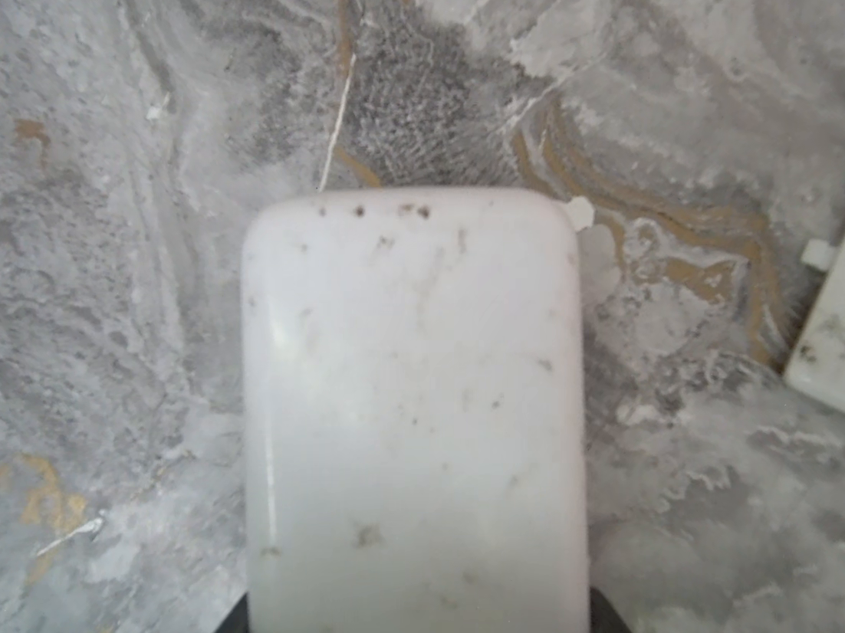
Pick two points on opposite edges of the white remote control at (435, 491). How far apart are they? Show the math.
Real span ≈ 5.0 cm
Opposite edges: (245, 496), (585, 488)
Apparent span = √((585 − 245)² + (496 − 488)²) = 340 px
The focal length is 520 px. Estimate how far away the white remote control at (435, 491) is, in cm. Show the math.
Depth = focal length × real span ÷ apparent span = 520 × 5.0 ÷ 340 = 7.6 cm
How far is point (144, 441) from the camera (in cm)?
10.6
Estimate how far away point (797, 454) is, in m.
0.098
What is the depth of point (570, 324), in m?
0.077
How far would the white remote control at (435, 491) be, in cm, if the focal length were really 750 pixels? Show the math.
Depth = focal length × real span ÷ apparent span = 750 × 5.0 ÷ 340 = 11.0 cm
